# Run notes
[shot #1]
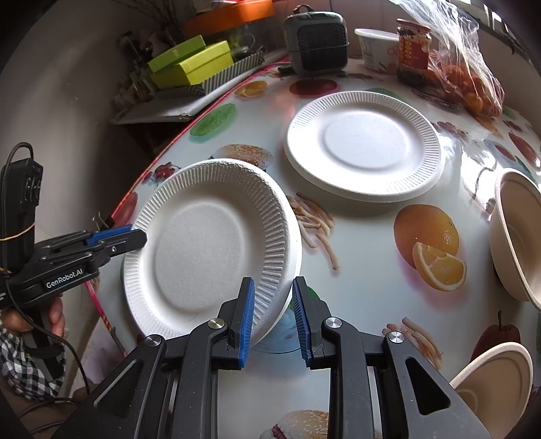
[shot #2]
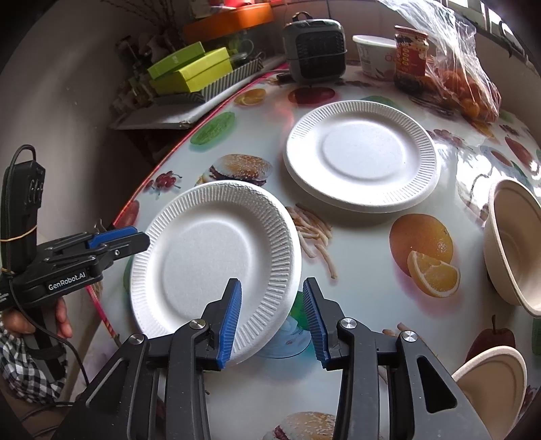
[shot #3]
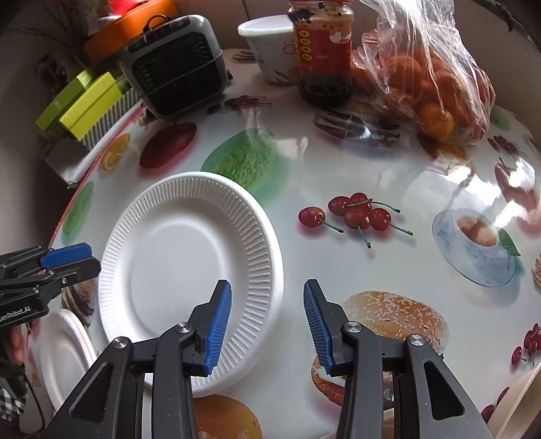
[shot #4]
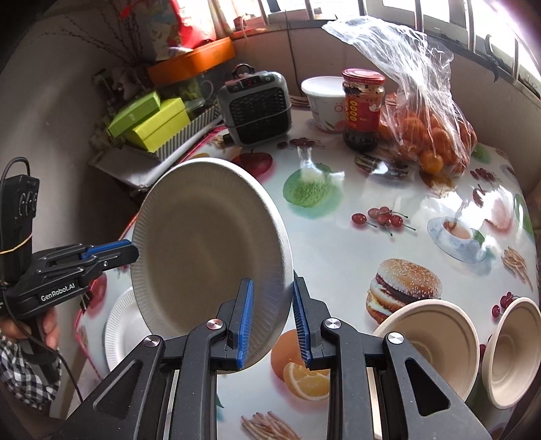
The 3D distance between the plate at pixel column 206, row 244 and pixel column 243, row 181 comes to 6.0 cm.
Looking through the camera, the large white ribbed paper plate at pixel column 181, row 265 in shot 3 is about 15.5 cm away.
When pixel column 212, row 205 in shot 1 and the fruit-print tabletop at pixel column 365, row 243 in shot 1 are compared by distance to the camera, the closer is the fruit-print tabletop at pixel column 365, row 243 in shot 1.
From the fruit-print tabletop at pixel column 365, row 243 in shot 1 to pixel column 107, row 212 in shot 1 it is 118.4 cm.
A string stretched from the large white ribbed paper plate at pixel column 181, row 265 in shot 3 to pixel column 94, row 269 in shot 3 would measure 8.4 cm.
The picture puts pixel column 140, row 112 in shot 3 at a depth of 31.3 cm.
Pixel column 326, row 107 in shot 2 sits 23.3 cm from the camera.
